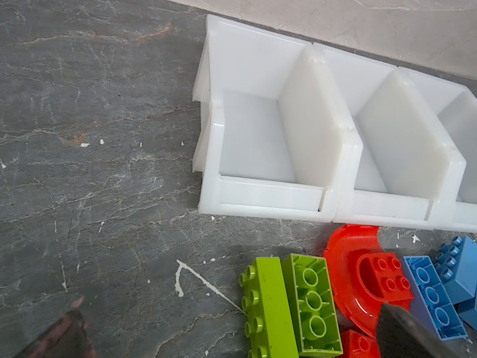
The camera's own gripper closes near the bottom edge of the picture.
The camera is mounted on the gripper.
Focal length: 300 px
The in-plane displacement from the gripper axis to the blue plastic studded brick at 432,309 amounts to 16.9 cm to the right and 13.2 cm down.
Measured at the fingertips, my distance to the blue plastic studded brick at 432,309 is 24.2 cm.
